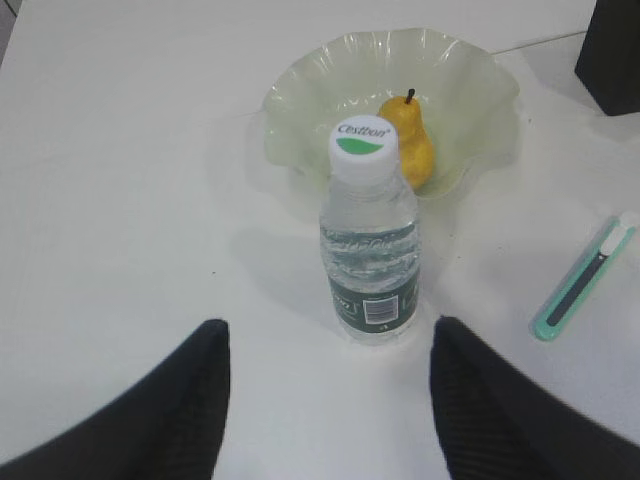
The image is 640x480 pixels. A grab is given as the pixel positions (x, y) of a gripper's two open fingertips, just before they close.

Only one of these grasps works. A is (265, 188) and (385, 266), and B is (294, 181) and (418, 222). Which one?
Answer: B

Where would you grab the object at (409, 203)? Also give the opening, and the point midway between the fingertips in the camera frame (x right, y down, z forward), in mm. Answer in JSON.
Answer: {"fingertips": [[308, 198], [426, 186]], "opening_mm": 58, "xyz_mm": [23, -15, 242]}

